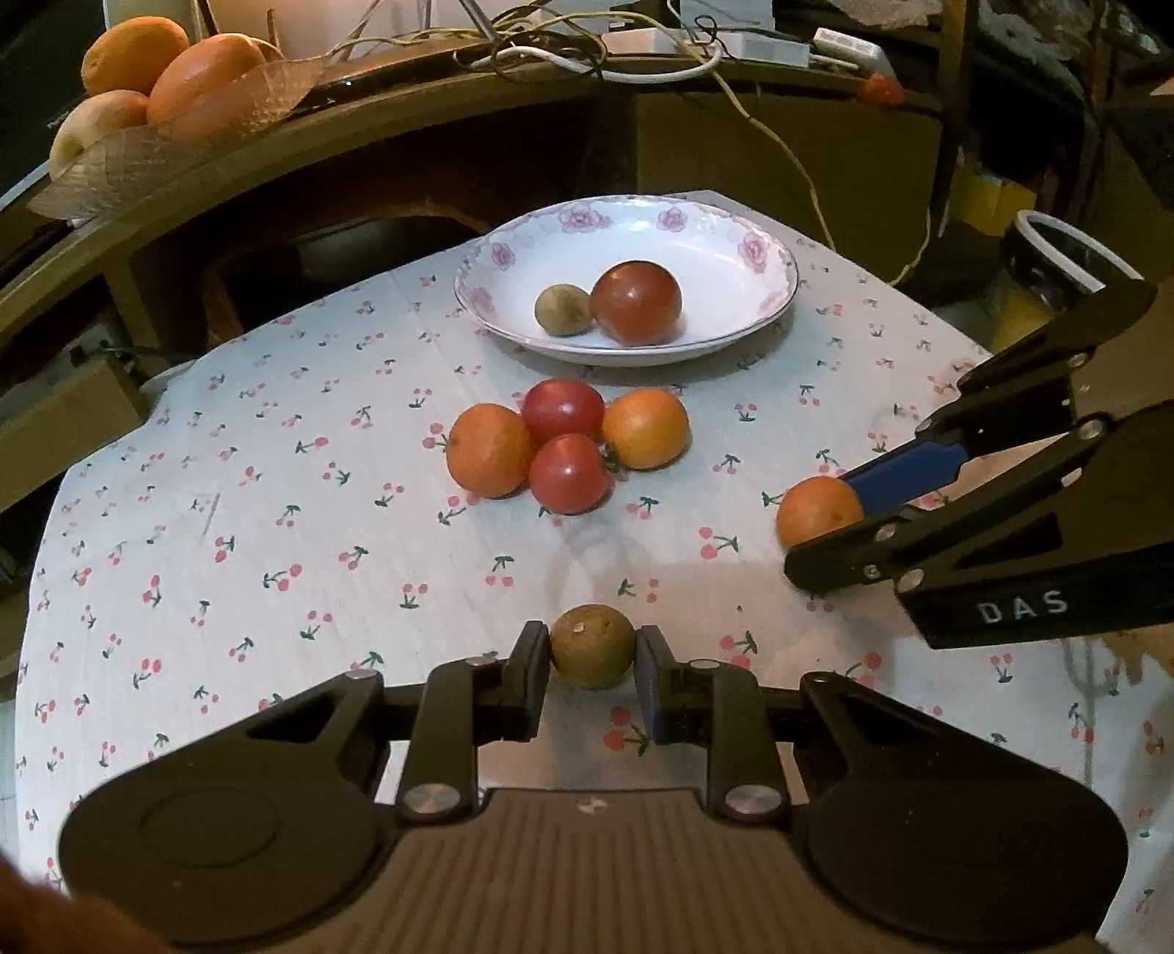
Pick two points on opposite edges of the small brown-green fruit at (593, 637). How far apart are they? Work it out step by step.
Real size ≈ 2.4 cm
Endpoints: (593, 604), (593, 690)
Size in the image = 690 - 604 = 86 px
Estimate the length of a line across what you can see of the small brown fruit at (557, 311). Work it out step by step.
Real size ≈ 2.7 cm
Endpoints: (534, 315), (589, 306)
Size in the image = √((589 - 534)² + (315 - 306)²) = 56 px
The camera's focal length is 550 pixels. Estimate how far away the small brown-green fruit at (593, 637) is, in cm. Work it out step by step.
Depth = focal length × real size / size in the image = 550 × 2.4 / 86 = 15.3 cm
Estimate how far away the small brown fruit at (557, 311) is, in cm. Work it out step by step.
Depth = focal length × real size / size in the image = 550 × 2.7 / 56 = 26.5 cm
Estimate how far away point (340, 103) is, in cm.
31.9
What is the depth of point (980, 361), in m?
0.25
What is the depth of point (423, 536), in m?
0.21
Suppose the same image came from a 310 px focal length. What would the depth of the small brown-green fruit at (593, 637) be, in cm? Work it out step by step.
Depth = focal length × real size / size in the image = 310 × 2.4 / 86 = 8.7 cm
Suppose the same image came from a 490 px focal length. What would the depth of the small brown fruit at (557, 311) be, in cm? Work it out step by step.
Depth = focal length × real size / size in the image = 490 × 2.7 / 56 = 23.6 cm
